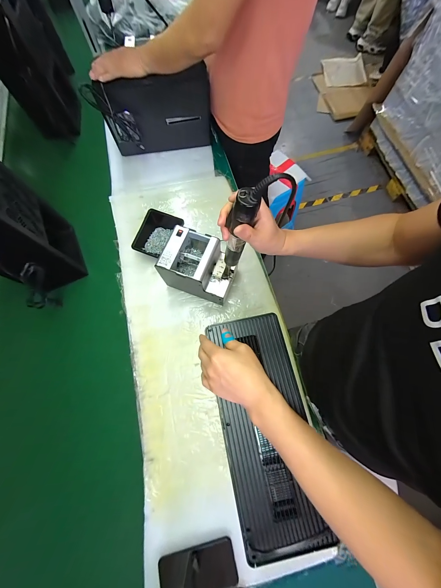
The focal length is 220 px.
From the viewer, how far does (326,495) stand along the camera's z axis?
0.240 m

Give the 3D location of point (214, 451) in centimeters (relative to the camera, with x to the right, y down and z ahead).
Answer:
(-1.4, 37.8, 51.6)

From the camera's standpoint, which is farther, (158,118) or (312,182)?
(312,182)

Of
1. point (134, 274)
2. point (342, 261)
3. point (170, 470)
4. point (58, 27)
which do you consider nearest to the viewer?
point (342, 261)

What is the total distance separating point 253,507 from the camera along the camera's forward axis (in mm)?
332

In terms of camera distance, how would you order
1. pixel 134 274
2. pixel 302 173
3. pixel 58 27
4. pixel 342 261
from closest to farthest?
pixel 342 261, pixel 134 274, pixel 302 173, pixel 58 27

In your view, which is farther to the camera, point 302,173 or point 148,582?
point 302,173

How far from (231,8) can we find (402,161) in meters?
1.621

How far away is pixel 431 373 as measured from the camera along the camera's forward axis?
204 mm

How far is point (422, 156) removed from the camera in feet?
4.363

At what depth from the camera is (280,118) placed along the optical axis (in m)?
0.733

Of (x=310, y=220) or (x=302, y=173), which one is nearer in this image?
(x=302, y=173)

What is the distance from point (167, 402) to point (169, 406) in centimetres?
1.2

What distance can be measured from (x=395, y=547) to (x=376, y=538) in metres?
0.016

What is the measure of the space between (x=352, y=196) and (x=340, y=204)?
13.0 cm

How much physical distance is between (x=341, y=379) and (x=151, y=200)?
771 millimetres

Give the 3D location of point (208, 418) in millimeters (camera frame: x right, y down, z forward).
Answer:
(-31, 313, 540)

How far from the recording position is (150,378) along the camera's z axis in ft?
1.879

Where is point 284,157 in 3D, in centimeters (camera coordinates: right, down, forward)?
(35.2, -75.1, 118.6)

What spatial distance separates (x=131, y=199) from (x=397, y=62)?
181.8cm

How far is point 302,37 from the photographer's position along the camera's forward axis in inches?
23.86

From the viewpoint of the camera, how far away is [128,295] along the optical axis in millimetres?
639

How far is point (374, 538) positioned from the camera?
0.218m
